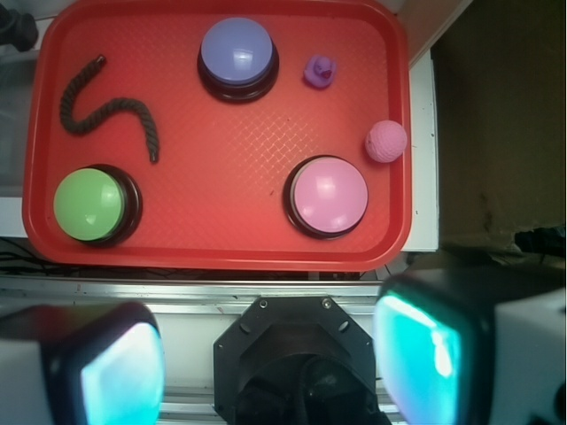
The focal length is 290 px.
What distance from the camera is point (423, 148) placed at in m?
0.316

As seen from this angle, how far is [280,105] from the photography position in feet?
0.987

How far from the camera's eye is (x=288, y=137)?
29.9cm

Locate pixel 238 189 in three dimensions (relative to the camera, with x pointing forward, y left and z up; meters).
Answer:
(0.295, 0.031, 0.028)

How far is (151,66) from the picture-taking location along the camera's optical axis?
301 mm

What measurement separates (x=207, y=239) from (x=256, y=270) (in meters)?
0.058

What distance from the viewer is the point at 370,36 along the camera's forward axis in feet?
1.007

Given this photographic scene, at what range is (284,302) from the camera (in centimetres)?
27.2

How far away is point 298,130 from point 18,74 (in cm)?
32.9

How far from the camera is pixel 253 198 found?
0.295 metres

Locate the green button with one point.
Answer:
(91, 205)

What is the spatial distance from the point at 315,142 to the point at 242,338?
0.668 ft

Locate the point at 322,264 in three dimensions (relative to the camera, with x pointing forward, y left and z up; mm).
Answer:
(283, -52, -46)

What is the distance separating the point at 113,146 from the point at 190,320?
0.641ft

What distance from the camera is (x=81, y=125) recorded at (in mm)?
289
